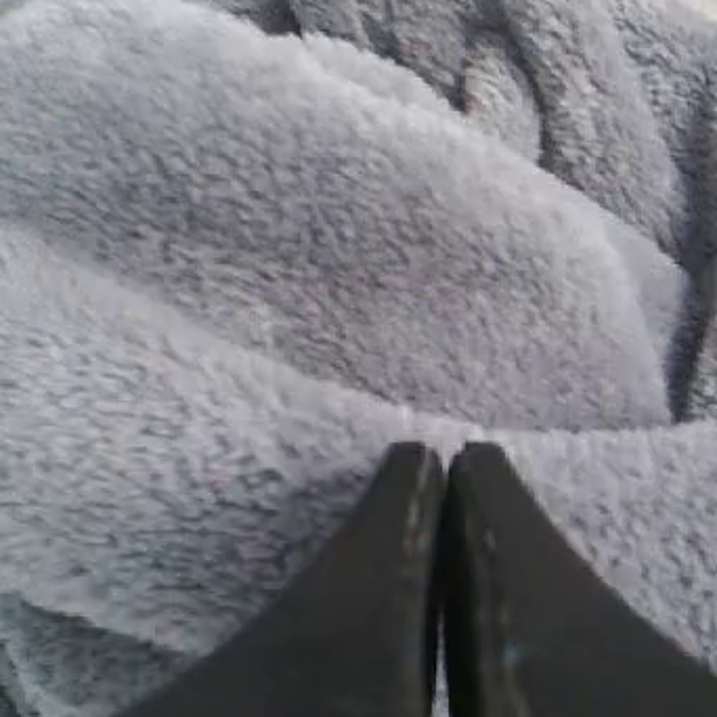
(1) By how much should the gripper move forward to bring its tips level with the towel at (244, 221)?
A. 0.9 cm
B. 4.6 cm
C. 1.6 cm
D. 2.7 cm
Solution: B
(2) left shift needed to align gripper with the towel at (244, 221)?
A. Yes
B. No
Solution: A
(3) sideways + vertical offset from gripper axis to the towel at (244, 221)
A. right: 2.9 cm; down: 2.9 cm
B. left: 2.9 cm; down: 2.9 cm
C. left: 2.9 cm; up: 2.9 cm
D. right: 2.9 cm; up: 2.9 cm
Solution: C
